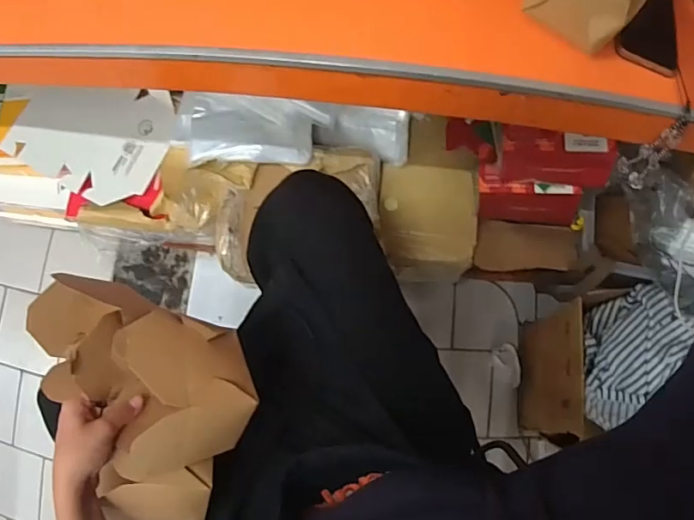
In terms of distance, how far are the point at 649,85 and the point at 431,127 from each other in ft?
1.920

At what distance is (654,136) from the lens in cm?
49.9

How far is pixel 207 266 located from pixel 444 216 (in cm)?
59.8

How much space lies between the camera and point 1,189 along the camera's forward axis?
1.006 metres

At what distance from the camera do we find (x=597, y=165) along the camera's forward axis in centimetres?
72.4

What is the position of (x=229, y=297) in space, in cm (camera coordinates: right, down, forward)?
(-27.5, 9.2, 122.9)

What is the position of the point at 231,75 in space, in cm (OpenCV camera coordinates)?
(-22.2, -35.3, 96.0)

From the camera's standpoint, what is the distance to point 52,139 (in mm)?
960

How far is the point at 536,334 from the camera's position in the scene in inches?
43.95

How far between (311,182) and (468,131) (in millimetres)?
349

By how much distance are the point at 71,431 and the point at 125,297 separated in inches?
5.62

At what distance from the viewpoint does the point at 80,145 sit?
976 mm

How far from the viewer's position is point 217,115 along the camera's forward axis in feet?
3.000

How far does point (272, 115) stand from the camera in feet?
2.993

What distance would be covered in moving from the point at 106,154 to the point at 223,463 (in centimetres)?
71.0

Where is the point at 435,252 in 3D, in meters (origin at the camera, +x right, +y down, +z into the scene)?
(0.157, -0.012, 0.941)

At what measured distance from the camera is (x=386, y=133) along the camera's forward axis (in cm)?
92.6
